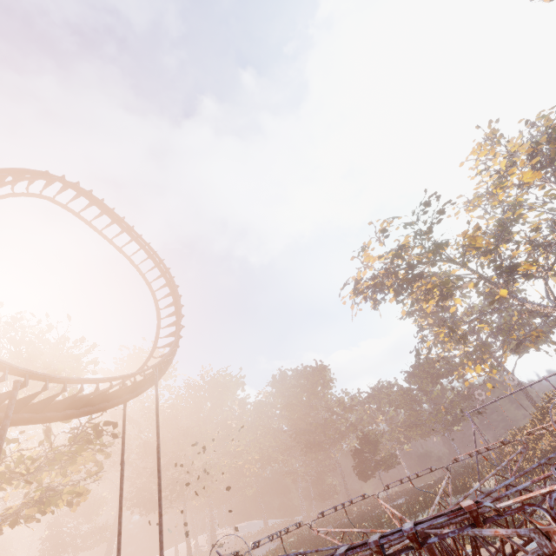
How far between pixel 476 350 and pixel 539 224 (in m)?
23.4

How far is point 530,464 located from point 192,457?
163 ft

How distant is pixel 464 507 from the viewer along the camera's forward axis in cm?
212

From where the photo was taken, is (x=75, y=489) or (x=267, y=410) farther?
(x=267, y=410)

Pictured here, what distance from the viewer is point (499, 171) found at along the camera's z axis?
141 ft

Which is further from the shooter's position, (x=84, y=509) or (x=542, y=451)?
(x=84, y=509)

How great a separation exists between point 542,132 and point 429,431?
5489 centimetres

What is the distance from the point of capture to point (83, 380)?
34.4ft

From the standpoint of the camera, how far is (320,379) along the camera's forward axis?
199 ft

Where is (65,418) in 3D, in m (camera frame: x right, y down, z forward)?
(-7.88, 5.20, 10.31)

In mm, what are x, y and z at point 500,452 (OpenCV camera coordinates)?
(26677, 20853, 33281)

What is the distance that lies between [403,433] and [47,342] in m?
63.5

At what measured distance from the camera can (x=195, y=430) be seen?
181ft

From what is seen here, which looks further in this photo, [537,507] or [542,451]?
[542,451]

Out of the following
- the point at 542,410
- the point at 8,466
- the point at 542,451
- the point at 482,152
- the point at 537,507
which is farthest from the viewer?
the point at 482,152

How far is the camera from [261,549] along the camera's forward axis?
157 feet

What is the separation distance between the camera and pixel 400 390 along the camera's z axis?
185ft

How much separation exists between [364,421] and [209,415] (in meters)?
34.4

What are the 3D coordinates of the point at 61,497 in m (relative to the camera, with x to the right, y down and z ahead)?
(-14.13, 14.30, 18.12)

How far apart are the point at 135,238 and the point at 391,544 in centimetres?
2163

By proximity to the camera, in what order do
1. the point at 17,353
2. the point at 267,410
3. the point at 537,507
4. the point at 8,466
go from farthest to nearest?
the point at 267,410, the point at 17,353, the point at 8,466, the point at 537,507

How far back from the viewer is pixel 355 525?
3077 cm

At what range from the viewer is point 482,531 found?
3.09 meters
